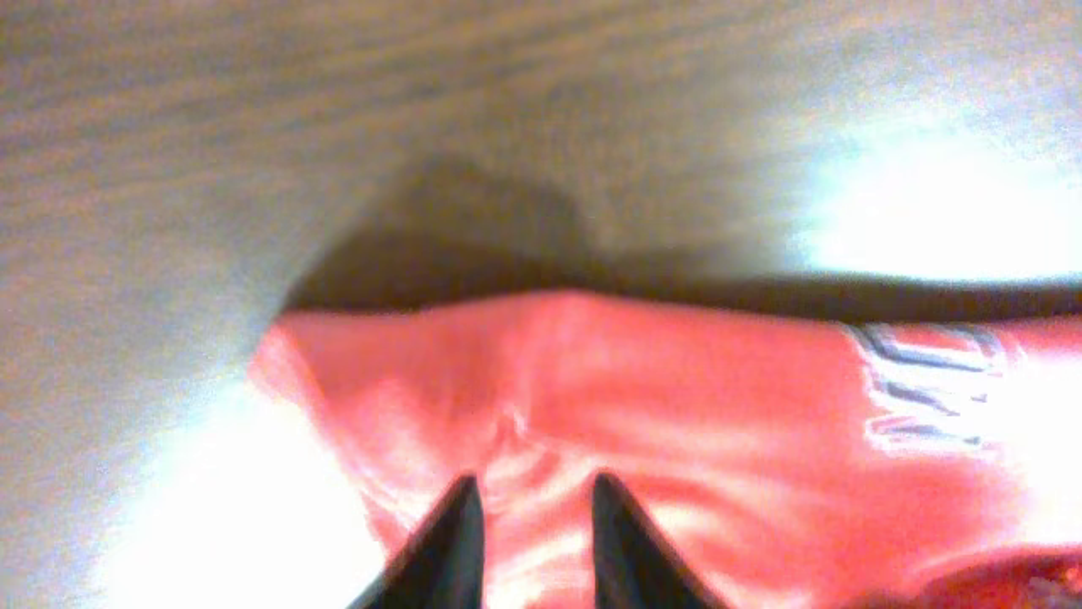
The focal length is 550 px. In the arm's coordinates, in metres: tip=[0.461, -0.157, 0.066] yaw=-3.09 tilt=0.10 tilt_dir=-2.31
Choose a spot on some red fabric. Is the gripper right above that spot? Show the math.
Red fabric: at (820, 510)
Going straight down, the gripper lands at: (522, 335)
Offset right in the image: about 0.101 m
Offset up in the image: about -0.066 m
Image right, in the arm's axes = (cos(yaw), sin(yaw)) = (cos(-3.09), sin(-3.09)) = (-0.999, -0.052)
Image up, in the arm's axes = (-sin(yaw), cos(yaw)) = (0.052, -0.999)
Move = offset right * image right + offset up * image up = 0.101 * (-0.999, -0.052) + (-0.066) * (0.052, -0.999) = (-0.104, 0.061) m
Goal = tip + move = (0.461, -0.157) + (-0.104, 0.061) = (0.357, -0.096) m
Length of the move = sqrt((-0.104)^2 + 0.061^2) = 0.121 m
Lined up (within 0.02 m)? 0.121 >= 0.02, so no
